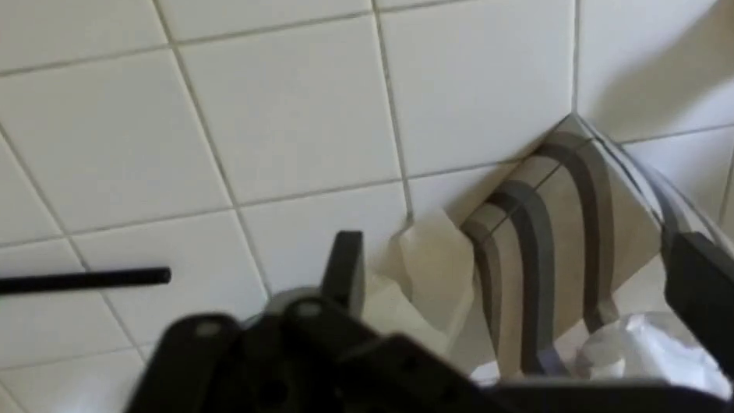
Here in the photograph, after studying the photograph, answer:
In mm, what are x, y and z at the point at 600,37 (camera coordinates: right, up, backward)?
(134, 97, -316)

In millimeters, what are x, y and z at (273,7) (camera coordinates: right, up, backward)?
(-49, 105, -304)

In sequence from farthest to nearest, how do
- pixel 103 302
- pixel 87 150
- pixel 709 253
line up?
pixel 103 302 > pixel 87 150 > pixel 709 253

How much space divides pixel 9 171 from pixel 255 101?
0.155 metres

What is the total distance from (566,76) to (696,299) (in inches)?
8.54

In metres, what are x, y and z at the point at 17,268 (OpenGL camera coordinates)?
(-0.230, -0.041, -0.401)

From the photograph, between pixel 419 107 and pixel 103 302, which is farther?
pixel 103 302

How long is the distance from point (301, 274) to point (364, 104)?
140 mm

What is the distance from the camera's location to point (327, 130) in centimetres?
34.7

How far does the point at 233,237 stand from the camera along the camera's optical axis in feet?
1.285

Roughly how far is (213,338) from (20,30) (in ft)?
0.910

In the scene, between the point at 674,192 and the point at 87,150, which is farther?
the point at 87,150

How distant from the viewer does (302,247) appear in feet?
1.308

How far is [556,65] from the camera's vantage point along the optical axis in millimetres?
325

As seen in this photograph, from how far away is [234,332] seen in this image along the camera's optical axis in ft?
0.361

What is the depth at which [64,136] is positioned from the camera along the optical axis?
1.134ft

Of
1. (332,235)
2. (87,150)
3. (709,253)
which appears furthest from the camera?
(332,235)

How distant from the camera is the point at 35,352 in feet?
1.474

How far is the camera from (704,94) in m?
0.338

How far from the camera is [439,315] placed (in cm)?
36.5

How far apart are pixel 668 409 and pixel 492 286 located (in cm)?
24.5
